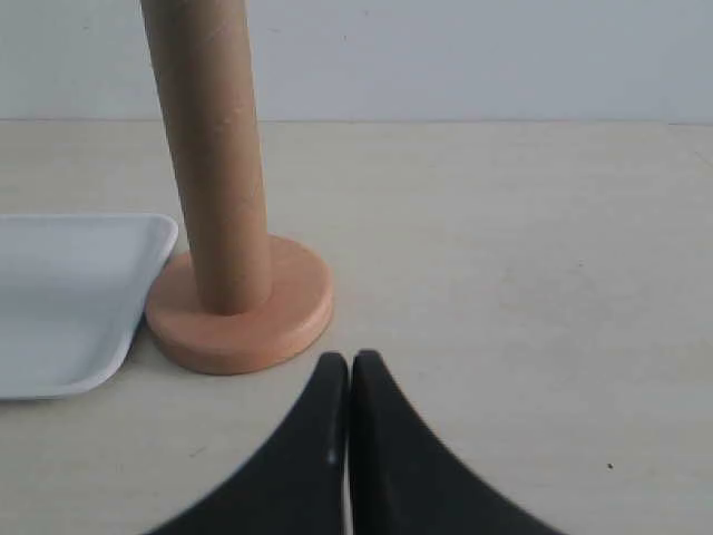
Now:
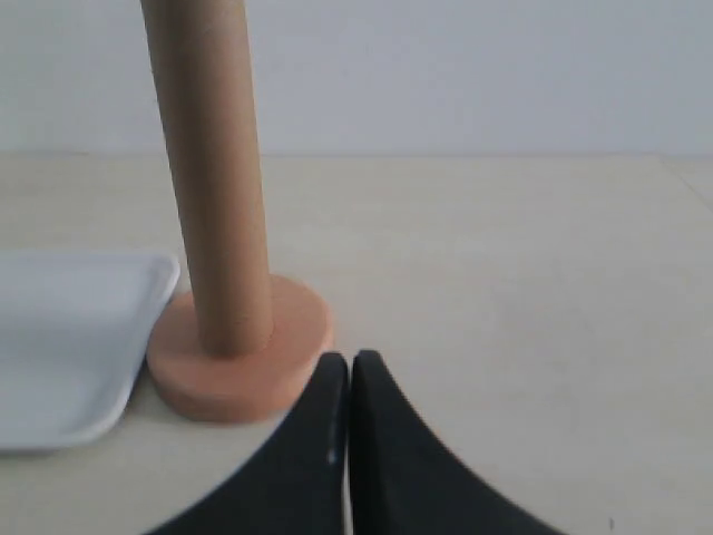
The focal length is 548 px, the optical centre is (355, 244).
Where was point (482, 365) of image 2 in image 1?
[479, 323]
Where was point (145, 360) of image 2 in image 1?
[144, 316]
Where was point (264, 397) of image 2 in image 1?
[263, 351]
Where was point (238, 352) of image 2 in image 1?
[237, 310]
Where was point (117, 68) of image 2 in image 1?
[113, 29]
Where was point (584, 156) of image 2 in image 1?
[584, 125]
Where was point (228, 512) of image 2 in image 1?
on the gripper
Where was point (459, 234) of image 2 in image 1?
[458, 199]
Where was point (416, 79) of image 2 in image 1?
[416, 43]
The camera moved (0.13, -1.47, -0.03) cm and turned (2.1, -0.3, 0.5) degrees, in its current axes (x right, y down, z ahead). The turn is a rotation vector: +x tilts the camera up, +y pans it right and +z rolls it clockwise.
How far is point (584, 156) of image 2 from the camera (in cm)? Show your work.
In image 1: (584, 125)
Lens distortion: small
With the camera's turn undone = (584, 125) rotated by (-2.1, 0.3, -0.5) degrees = (585, 144)
Shift in y = 144 - 156 = -12 px
Pixels from centre = 144 - 244 = -100 px
Depth = (focal length * move down - pixels from centre * move ahead) / shift = (548 * (-1.47) - (-100) * (-0.03)) / (-12) = (-805.56 - 3) / (-12) = -808.56 / (-12) = 67.4 cm
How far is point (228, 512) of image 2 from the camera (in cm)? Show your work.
In image 1: it moves with the camera, so can't triangulate
Estimated depth ≈ 6.2 cm
